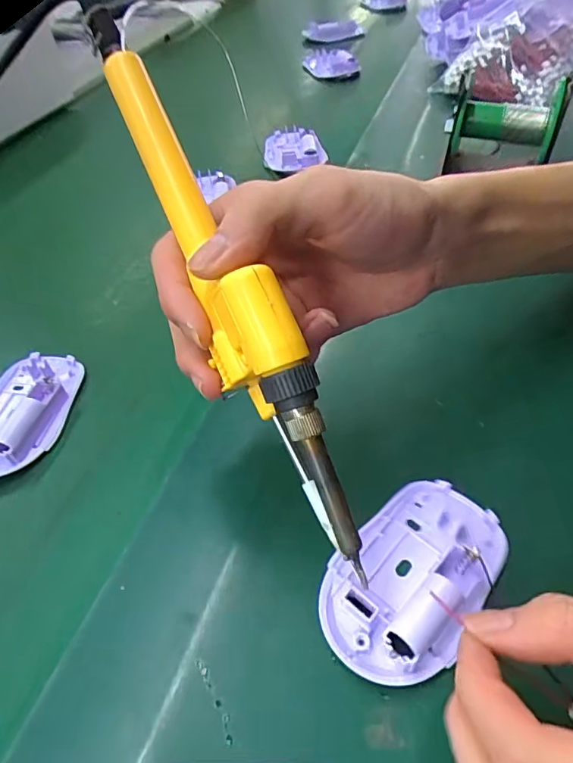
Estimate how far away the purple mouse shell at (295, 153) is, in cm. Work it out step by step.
Opposite edges: (263, 155), (328, 155)
Physical span across the line of sight ≈ 6.6 cm
Apparent span = 328 − 263 = 65 px
Focal length ≈ 510 px
Distance from the camera = focal length × physical span / apparent span = 510 × 6.6 / 65 = 51.8 cm
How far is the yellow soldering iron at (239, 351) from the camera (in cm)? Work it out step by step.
Opposite edges: (116, 51), (366, 584)
Physical span across the line of sight ≈ 21.1 cm
Apparent span = √((366 − 116)² + (584 − 51)²) = 589 px
Distance from the camera = focal length × physical span / apparent span = 510 × 21.1 / 589 = 18.3 cm
